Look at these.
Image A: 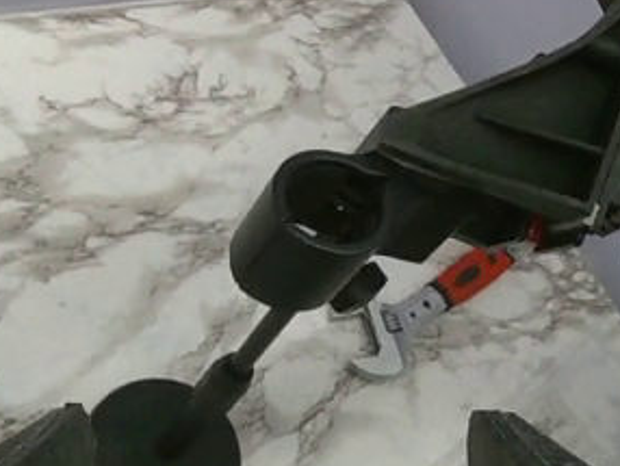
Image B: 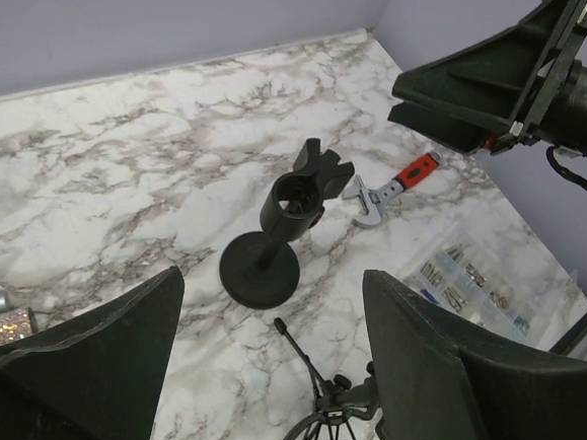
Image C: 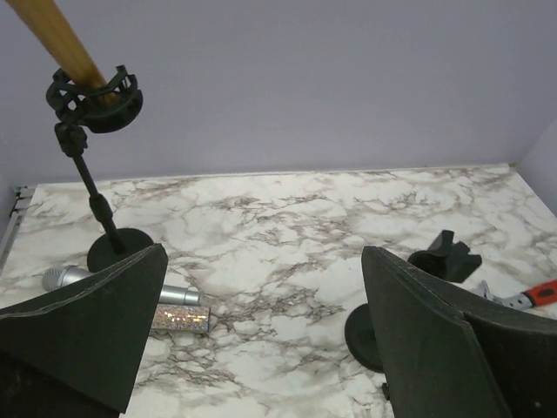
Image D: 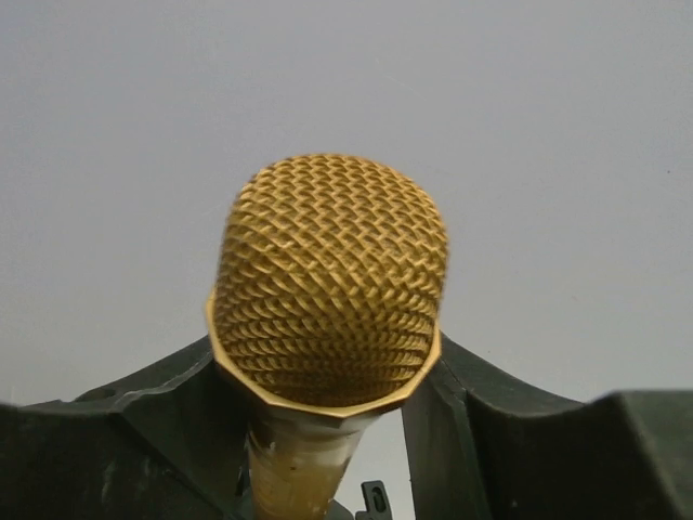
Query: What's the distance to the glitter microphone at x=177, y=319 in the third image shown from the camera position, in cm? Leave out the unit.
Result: 48.9
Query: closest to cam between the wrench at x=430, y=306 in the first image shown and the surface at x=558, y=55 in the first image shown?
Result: surface at x=558, y=55 in the first image shown
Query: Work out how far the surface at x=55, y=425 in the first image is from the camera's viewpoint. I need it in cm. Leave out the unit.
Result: 13.1
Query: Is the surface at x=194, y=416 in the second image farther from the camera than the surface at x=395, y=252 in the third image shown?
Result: no
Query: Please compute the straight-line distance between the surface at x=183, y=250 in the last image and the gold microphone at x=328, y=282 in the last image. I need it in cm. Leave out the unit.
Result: 26.1
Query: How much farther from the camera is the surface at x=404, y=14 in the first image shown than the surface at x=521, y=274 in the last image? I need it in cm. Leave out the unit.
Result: 67.4
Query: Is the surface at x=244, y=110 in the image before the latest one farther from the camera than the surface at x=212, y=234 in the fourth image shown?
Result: yes
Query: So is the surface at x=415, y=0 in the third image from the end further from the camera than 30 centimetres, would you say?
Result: yes
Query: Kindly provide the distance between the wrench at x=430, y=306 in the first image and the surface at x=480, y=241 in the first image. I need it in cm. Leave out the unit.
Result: 32.1
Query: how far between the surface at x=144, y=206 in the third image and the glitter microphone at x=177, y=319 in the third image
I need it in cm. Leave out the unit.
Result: 26.6
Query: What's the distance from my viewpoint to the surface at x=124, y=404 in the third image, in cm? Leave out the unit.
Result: 10.8
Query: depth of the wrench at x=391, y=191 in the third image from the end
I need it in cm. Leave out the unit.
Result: 67.0
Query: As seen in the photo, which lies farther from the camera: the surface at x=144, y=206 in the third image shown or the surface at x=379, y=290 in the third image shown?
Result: surface at x=144, y=206 in the third image shown
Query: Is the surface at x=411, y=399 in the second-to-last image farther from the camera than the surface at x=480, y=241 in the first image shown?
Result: no
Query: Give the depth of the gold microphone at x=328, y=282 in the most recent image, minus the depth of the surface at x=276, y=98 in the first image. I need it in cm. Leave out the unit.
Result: -74.0
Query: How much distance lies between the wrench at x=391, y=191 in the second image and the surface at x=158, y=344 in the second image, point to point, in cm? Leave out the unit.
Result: 59.3
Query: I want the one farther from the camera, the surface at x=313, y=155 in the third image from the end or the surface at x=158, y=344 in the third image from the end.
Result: surface at x=313, y=155 in the third image from the end
